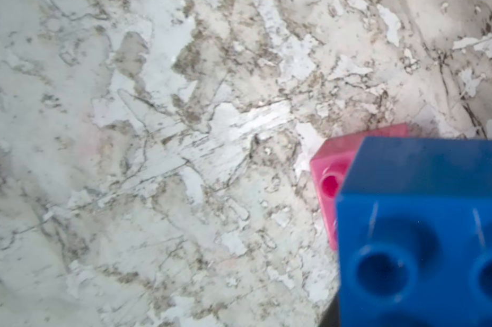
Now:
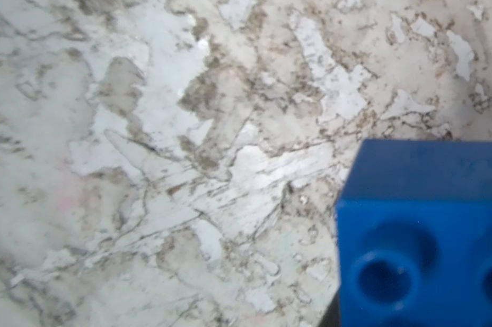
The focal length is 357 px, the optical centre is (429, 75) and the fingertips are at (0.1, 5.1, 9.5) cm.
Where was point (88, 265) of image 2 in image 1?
[101, 205]
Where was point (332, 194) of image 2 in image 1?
[290, 146]
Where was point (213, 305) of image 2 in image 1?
[195, 246]
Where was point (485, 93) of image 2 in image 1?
[413, 57]
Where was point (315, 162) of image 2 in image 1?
[276, 117]
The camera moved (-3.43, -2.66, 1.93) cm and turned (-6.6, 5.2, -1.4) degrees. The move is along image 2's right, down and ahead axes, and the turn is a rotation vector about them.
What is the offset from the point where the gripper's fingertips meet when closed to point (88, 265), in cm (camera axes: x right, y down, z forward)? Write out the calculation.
Match in image 1: (101, 205)
Lens distortion: small
Corrected for the turn = (101, 205) rotated by (6.6, -5.2, 1.4) degrees = (46, 161)
Parallax in y = 161 - 265 = -104 px
Pixels from centre = 161 - 75 = 86 px
Depth = (focal length * move down - pixels from centre * move ahead) / parallax = (357 * (-2.66) - 86 * 1.93) / (-104) = (-949.62 - 165.98) / (-104) = -1115.6 / (-104) = 10.7 cm
Right of the camera ~ -10.3 cm
Down from the camera ~ 5.3 cm
From the fingertips = (right, down, depth) - fingertips = (-10.3, 5.3, 10.7) - (0.1, 5.1, 9.5) = (-10.4, 0.2, 1.2) cm
If I closed now, would that point be between the fingertips? no
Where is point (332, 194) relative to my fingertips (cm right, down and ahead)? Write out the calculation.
Match in image 1: (290, 146)
Lens distortion: small
Corrected for the turn = (290, 146) rotated by (6.6, -5.2, 1.4) degrees = (253, 102)
Parallax in y = 102 - 194 = -92 px
Pixels from centre = 102 - 75 = 27 px
Depth = (focal length * move down - pixels from centre * move ahead) / parallax = (357 * (-2.66) - 27 * 1.93) / (-92) = (-949.62 - 52.11) / (-92) = -1001.73 / (-92) = 10.9 cm
Right of the camera ~ -3.0 cm
Down from the camera ~ 3.4 cm
From the fingertips = (right, down, depth) - fingertips = (-3.0, 3.4, 10.9) - (0.1, 5.1, 9.5) = (-3.1, -1.7, 1.4) cm
If I closed now, would that point be between the fingertips? no
